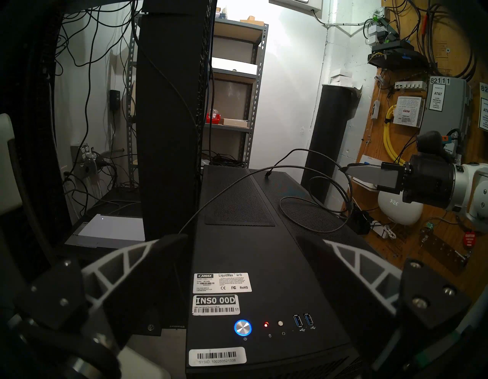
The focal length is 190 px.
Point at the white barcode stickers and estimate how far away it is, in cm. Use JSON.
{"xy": [221, 282], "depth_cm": 22.2}
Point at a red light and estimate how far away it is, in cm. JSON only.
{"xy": [266, 324], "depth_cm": 17.8}
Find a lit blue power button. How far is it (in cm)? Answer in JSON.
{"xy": [242, 328], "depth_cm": 17.2}
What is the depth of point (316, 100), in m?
1.70
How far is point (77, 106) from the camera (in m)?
0.93
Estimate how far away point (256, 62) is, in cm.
142.1
